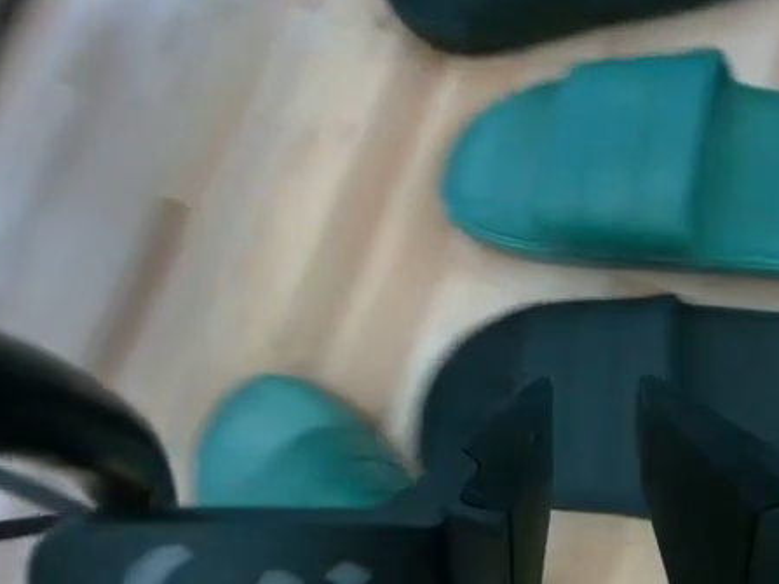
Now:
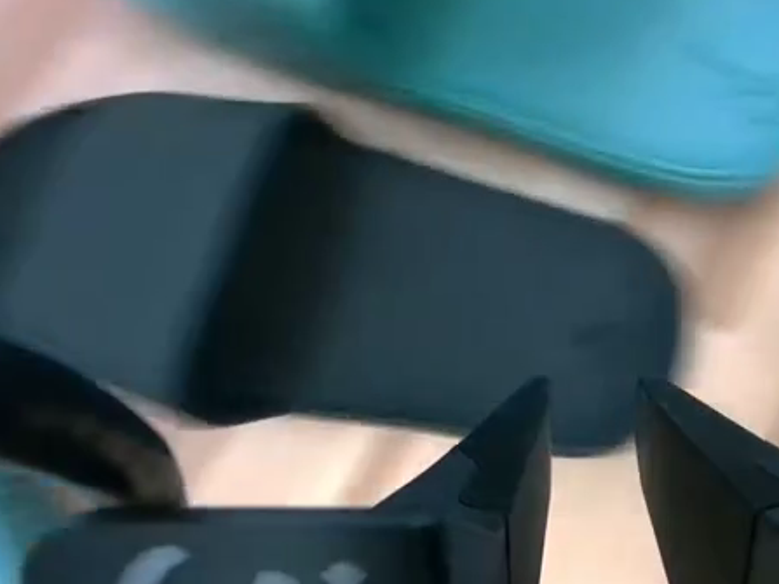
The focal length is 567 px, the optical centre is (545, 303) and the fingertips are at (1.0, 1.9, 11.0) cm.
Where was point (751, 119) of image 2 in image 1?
out of view
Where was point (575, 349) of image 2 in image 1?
out of view
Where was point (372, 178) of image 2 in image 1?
[699, 326]
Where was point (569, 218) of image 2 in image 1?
out of view
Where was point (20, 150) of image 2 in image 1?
[471, 355]
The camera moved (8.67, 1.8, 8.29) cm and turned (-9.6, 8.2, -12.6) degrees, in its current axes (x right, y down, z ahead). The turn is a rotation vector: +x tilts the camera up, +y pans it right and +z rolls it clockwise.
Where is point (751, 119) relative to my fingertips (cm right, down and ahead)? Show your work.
Same point in image 1: out of view, so can't triangulate
Estimated depth ~ 18.0 cm
Right of the camera = (x - centre x) * depth / focal length = (751 - 545) * 18.0 / 567 = 6.5 cm
Down from the camera = (y - centre y) * depth / focal length = (119 - 303) * 18.0 / 567 = -5.8 cm
Offset = (right, down, depth) - fingertips = (6.5, -5.8, 18.0) - (1.0, 1.9, 11.0) = (5.5, -7.7, 7.0) cm
Between the fingers? no
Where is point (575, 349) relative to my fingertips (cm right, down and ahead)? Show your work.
Same point in image 1: out of view, so can't triangulate
Estimated depth ~ 16.7 cm
Right of the camera = (x - centre x) * depth / focal length = (575 - 545) * 16.7 / 567 = 0.9 cm
Down from the camera = (y - centre y) * depth / focal length = (349 - 303) * 16.7 / 567 = 1.4 cm
Offset = (right, down, depth) - fingertips = (0.9, 1.4, 16.7) - (1.0, 1.9, 11.0) = (-0.1, -0.5, 5.7) cm
Between the fingers? no
